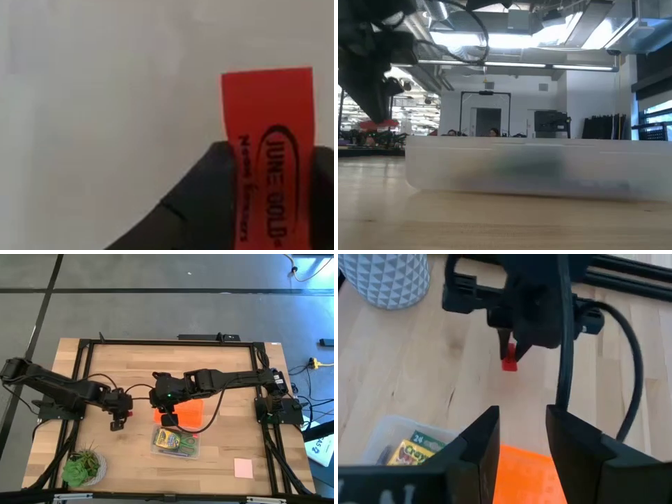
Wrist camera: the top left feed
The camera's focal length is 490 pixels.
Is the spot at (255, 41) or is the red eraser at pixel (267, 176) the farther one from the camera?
the spot at (255, 41)
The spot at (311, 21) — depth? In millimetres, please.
167 mm
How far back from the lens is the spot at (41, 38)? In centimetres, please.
17.0 cm
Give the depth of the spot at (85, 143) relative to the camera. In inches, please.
6.7 in
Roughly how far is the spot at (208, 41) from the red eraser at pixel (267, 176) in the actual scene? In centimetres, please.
7.7 cm
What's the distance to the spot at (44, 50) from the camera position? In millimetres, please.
171 mm
